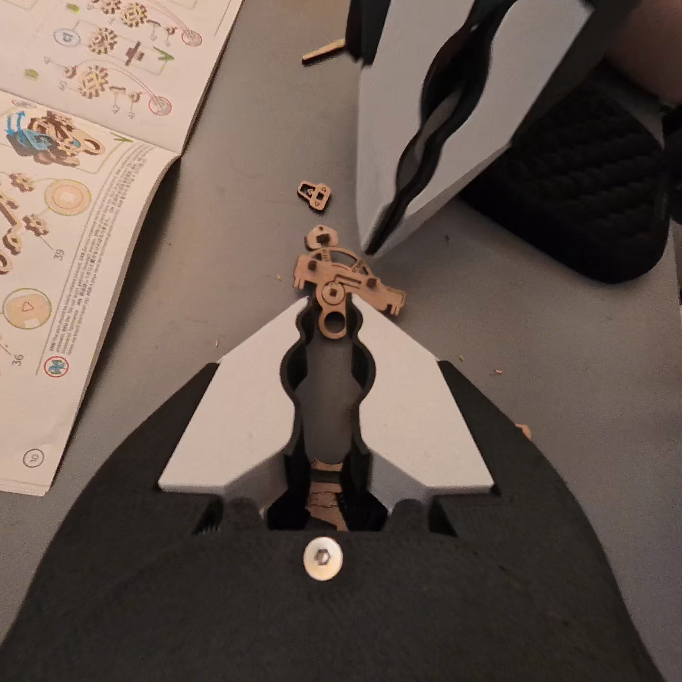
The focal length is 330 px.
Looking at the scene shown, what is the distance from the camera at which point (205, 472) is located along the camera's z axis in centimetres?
6.7

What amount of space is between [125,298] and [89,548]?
108 mm

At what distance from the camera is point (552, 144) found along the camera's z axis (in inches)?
7.82

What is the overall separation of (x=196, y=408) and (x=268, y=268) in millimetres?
92

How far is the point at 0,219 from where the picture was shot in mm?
116

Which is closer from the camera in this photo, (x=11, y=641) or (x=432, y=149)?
(x=11, y=641)

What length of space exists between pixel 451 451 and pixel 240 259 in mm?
124

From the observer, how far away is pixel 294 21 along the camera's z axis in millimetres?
184

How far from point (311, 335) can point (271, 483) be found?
0.065 meters

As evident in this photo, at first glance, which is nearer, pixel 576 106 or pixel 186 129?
pixel 186 129

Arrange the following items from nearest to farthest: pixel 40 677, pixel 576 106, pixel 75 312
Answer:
pixel 40 677, pixel 75 312, pixel 576 106

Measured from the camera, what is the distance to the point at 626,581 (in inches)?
7.23

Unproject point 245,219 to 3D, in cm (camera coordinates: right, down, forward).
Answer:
(-4.6, -5.9, 15.7)

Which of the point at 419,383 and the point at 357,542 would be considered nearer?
the point at 357,542

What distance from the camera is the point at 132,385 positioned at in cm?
13.2

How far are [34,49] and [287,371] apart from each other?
0.189m

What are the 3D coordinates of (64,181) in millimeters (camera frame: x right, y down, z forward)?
(-107, -62, 123)

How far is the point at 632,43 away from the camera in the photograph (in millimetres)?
231

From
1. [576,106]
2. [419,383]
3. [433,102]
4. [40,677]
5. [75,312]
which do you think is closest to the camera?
[40,677]

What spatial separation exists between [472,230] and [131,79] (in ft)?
0.629

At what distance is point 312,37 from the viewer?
186mm

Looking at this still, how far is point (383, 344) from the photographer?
0.103m

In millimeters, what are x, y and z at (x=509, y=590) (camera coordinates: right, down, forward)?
(24, 35, 49)
